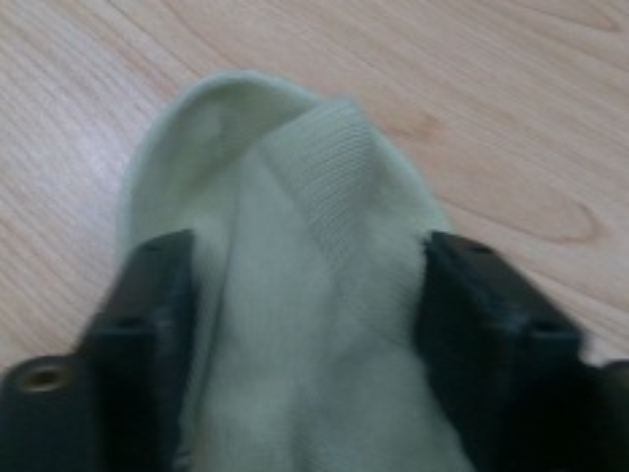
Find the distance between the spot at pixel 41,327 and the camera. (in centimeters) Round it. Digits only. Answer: 10
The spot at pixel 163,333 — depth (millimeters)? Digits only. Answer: 70
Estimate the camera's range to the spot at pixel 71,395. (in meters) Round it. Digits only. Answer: 0.06
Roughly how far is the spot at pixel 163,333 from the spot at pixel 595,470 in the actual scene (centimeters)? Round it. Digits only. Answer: 5
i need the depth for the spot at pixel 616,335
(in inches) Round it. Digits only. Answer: 5
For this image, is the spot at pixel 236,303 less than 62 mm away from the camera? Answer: no
